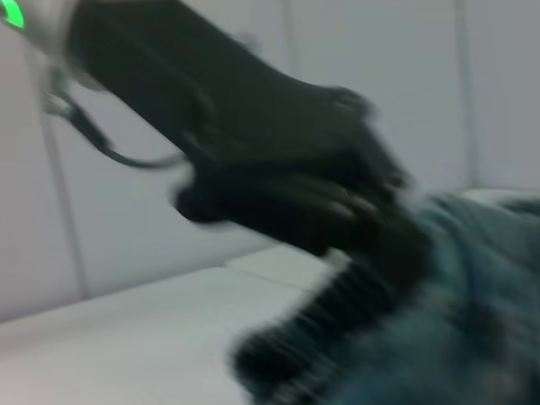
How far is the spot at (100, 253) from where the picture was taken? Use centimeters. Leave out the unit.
86.9
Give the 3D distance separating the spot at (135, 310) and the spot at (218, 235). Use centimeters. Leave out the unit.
19.0
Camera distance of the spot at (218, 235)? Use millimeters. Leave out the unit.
954
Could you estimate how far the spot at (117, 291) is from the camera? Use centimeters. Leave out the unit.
88.8
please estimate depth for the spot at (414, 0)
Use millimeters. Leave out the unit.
1076
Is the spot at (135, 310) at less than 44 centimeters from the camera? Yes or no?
no
